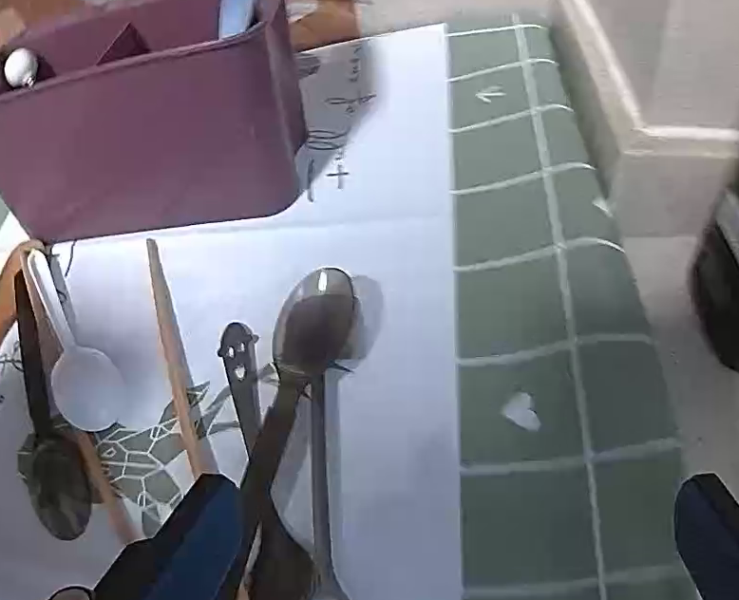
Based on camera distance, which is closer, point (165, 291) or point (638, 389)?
point (638, 389)

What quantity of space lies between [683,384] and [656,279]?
56 millimetres

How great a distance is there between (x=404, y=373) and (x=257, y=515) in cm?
8.3

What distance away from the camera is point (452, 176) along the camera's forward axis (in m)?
0.299

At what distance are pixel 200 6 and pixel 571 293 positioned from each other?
243mm

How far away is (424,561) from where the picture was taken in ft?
0.629

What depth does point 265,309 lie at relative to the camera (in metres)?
0.270

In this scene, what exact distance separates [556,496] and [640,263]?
0.416 ft

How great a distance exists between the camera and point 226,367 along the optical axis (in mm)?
254

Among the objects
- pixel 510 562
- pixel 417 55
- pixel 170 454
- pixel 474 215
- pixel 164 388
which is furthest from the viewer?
pixel 417 55

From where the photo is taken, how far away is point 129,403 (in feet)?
0.820

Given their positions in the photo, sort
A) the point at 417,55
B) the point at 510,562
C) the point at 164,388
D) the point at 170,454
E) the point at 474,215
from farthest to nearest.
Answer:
the point at 417,55, the point at 474,215, the point at 164,388, the point at 170,454, the point at 510,562

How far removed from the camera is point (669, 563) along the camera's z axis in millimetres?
164

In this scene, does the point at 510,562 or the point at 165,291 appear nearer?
the point at 510,562

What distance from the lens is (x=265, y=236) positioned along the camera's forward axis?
0.974 ft

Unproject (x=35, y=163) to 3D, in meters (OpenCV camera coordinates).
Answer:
(-0.182, -0.073, 0.271)

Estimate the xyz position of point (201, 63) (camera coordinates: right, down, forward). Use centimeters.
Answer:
(-7.5, -10.1, 23.1)

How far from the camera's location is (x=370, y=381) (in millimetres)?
240

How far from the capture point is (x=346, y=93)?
36.5cm

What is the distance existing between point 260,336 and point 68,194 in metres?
0.143

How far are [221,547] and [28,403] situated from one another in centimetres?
21.5

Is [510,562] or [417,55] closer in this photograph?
[510,562]

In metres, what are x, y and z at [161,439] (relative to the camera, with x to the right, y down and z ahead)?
(-0.091, 0.059, 0.237)
